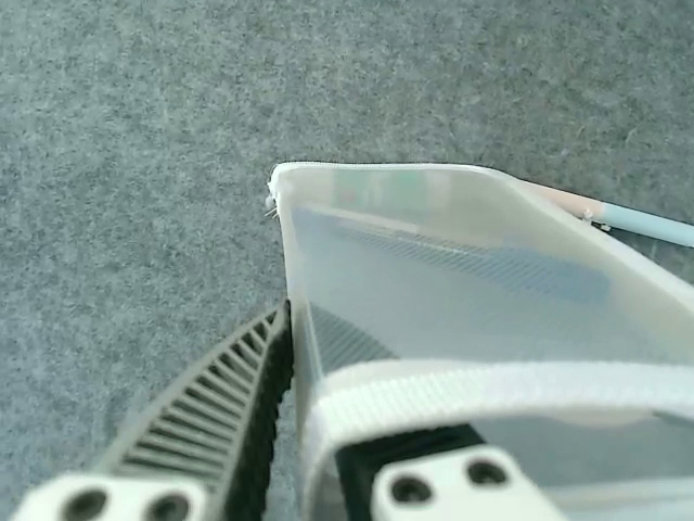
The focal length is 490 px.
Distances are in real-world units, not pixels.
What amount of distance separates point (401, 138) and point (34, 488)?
27.3 cm

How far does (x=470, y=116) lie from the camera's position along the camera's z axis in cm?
29.5

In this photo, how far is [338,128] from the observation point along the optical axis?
29.0 centimetres

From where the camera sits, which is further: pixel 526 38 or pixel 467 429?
pixel 526 38

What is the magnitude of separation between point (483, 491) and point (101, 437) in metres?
0.246

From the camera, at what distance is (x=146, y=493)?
0.066 meters

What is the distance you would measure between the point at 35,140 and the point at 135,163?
5.9 cm

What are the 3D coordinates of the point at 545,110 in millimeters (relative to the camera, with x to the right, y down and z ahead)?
(120, -92, 298)

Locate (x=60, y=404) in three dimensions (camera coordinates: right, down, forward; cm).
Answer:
(-15.1, 7.4, 25.8)

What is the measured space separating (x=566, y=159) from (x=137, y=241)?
0.831 feet

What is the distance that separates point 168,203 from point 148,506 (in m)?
0.235

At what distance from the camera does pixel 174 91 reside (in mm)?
290

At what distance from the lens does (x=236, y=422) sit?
0.086 meters

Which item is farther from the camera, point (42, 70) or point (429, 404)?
point (42, 70)

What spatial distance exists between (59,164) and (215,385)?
0.793 ft

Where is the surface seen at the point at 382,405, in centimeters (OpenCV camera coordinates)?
(0.6, 2.3, 7.9)

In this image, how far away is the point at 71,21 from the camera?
0.296 metres

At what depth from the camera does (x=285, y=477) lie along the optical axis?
248 mm

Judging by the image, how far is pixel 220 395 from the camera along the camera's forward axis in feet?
0.310

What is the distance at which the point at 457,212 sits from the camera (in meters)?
0.276

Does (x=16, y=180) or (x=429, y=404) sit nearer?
(x=429, y=404)
